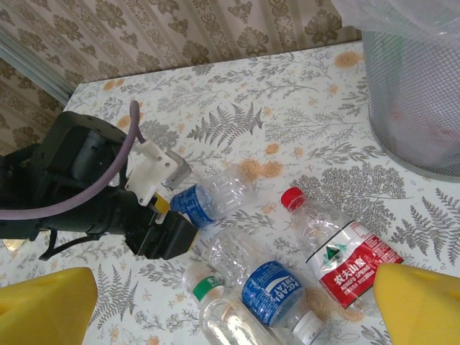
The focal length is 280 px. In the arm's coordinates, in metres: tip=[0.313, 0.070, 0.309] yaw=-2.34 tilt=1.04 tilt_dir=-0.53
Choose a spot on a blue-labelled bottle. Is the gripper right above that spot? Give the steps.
Blue-labelled bottle: pixel (208, 200)
Where the gripper would land: (330, 323)
Error right in the image ~ -0.137 m
Error up in the image ~ 0.166 m
Image right, in the arm's axes = (cos(yaw), sin(yaw)) = (cos(-2.34), sin(-2.34)) = (-0.696, -0.718)
Image up, in the arm's axes = (-sin(yaw), cos(yaw)) = (0.718, -0.696)
Move = error right * image right + error up * image up = -0.137 * (-0.696, -0.718) + 0.166 * (0.718, -0.696) = (0.215, -0.017) m
Goal = tip + move = (0.313, 0.070) + (0.215, -0.017) = (0.528, 0.053) m
Length of the move = sqrt(0.215**2 + (-0.017)**2) = 0.216 m
Lined up (within 0.02 m)? 0.216 >= 0.02, so no
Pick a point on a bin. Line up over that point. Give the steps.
Bin: pixel (413, 100)
Where the gripper would land: (330, 323)
Error right in the image ~ 0.127 m
Error up in the image ~ 0.174 m
Image right, in the arm's axes = (cos(yaw), sin(yaw)) = (cos(-2.34), sin(-2.34)) = (-0.696, -0.718)
Image up, in the arm's axes = (-sin(yaw), cos(yaw)) = (0.718, -0.696)
Move = error right * image right + error up * image up = 0.127 * (-0.696, -0.718) + 0.174 * (0.718, -0.696) = (0.037, -0.212) m
Goal = tip + move = (0.313, 0.070) + (0.037, -0.212) = (0.350, -0.142) m
Length of the move = sqrt(0.037**2 + (-0.212)**2) = 0.215 m
Lined up before moving (within 0.02 m)? 0.215 >= 0.02, so no
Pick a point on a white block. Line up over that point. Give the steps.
White block: pixel (154, 172)
Where the gripper would land: (330, 323)
Error right in the image ~ -0.152 m
Error up in the image ~ 0.155 m
Image right, in the arm's axes = (cos(yaw), sin(yaw)) = (cos(-2.34), sin(-2.34)) = (-0.696, -0.718)
Image up, in the arm's axes = (-sin(yaw), cos(yaw)) = (0.718, -0.696)
Move = error right * image right + error up * image up = -0.152 * (-0.696, -0.718) + 0.155 * (0.718, -0.696) = (0.217, 0.001) m
Goal = tip + move = (0.313, 0.070) + (0.217, 0.001) = (0.530, 0.071) m
Length of the move = sqrt(0.217**2 + 0.001**2) = 0.217 m
Lined up before moving (within 0.02 m)? 0.217 >= 0.02, so no
